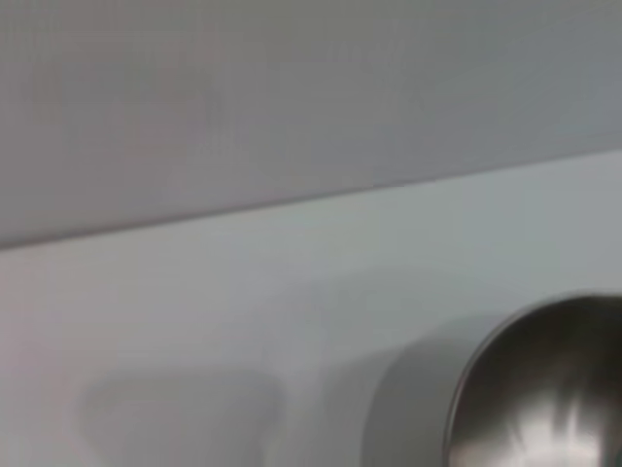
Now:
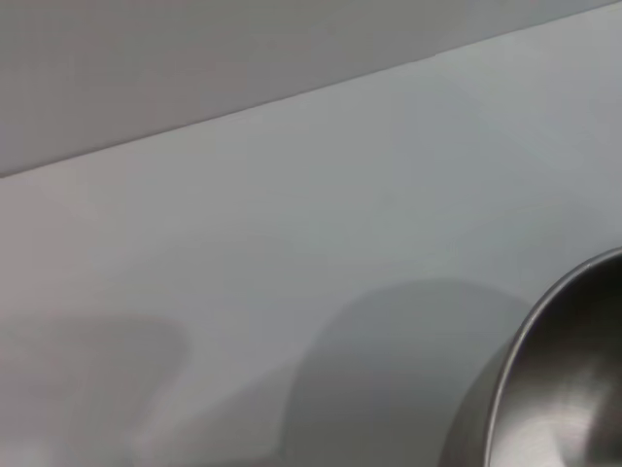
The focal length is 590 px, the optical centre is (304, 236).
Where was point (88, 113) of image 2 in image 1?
[390, 156]
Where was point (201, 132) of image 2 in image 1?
[461, 180]
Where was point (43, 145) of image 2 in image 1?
[354, 176]
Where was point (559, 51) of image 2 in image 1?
out of view
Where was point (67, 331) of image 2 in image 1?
[368, 305]
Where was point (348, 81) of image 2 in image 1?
[583, 152]
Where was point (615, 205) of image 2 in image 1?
out of view
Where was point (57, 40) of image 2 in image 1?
[392, 103]
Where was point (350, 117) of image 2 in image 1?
[585, 180]
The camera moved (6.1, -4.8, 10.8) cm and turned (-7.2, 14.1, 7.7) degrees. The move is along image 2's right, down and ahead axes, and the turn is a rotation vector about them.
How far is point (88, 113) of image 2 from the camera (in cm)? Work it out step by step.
In image 1: (390, 156)
Lens distortion: small
Without the rotation = (390, 156) rotated by (7.2, -14.1, -7.7) degrees = (228, 78)
Disparity in x = 228 - 88 = 140 px
Pixels from centre = 228 - 304 = -76 px
Depth = (focal length · move right - pixels from centre · move ahead) / disparity = (590 · 6.1 - (-76) · 10.8) / 140 = (3599 - (-820.8)) / 140 = 4419.8 / 140 = 31.6 cm
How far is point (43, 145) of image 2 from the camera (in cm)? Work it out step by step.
In image 1: (354, 176)
Lens distortion: small
Without the rotation = (354, 176) rotated by (7.2, -14.1, -7.7) degrees = (194, 102)
Disparity in x = 194 - 43 = 151 px
Pixels from centre = 194 - 304 = -110 px
Depth = (focal length · move right - pixels from centre · move ahead) / disparity = (590 · 6.1 - (-110) · 10.8) / 151 = (3599 - (-1188)) / 151 = 4787 / 151 = 31.7 cm
